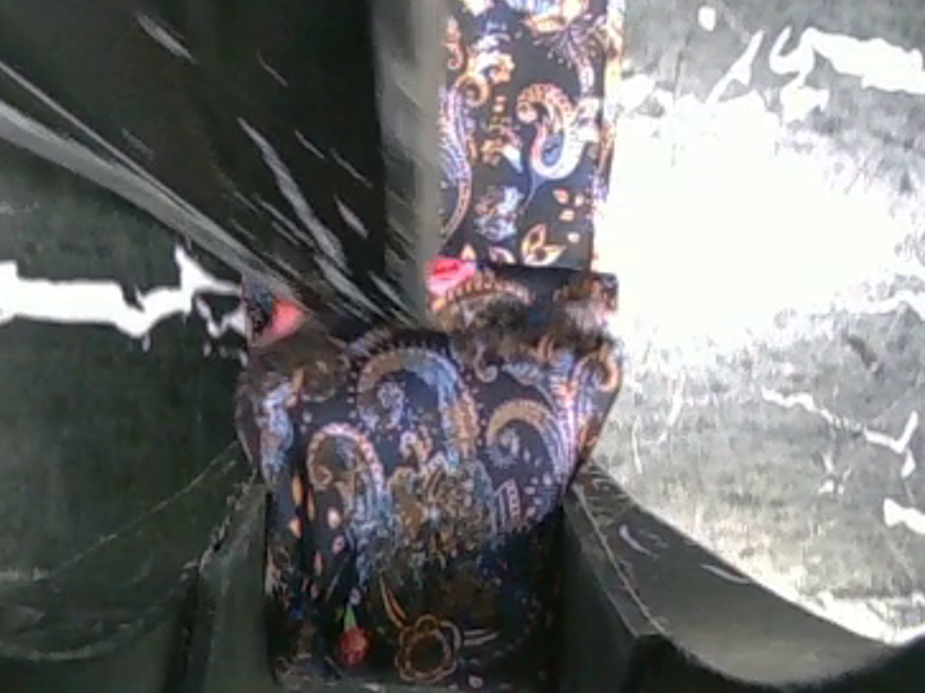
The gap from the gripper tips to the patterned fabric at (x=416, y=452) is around 0.031 metres.
